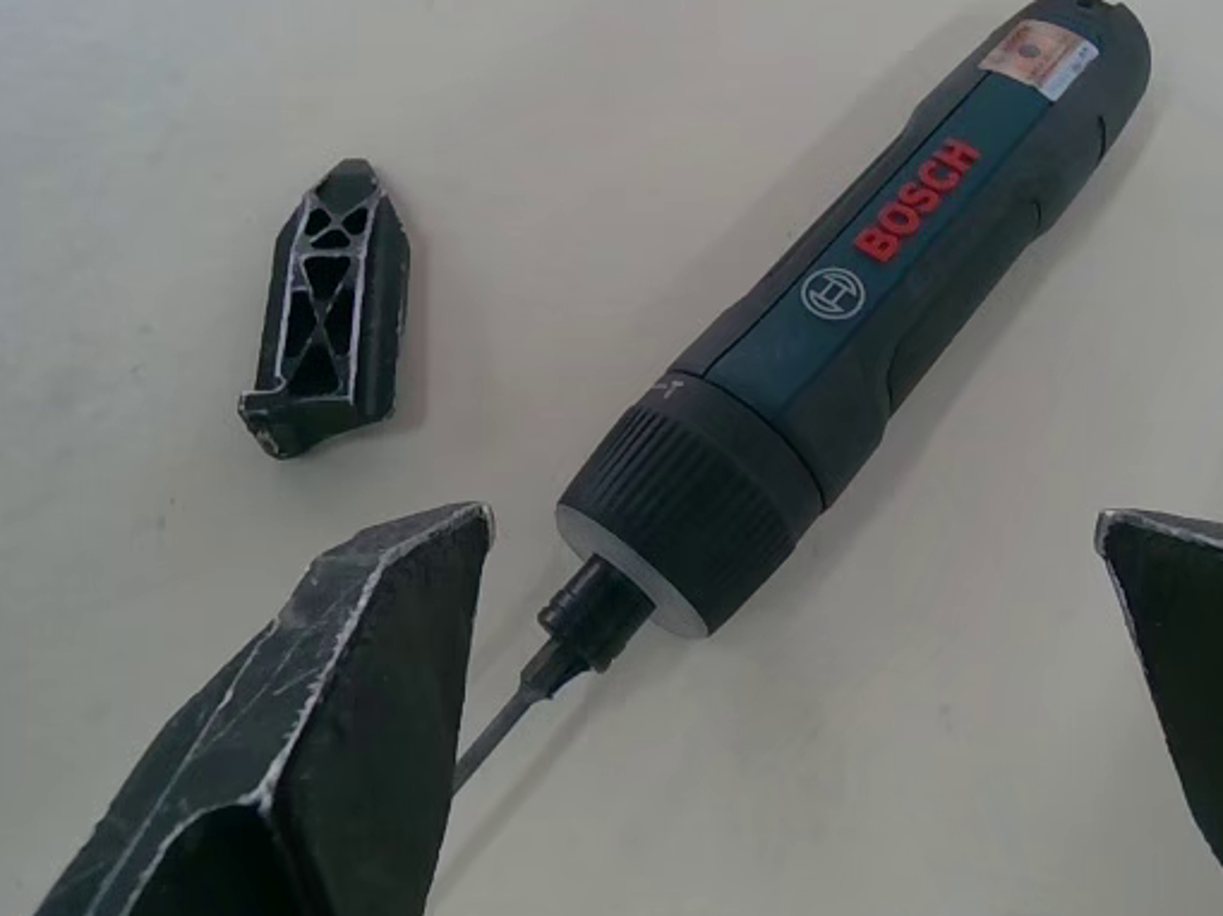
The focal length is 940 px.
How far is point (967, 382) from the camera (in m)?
0.190
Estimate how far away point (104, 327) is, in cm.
19.2
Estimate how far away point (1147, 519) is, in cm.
9.3
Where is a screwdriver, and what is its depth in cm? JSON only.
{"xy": [701, 492], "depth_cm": 15.3}
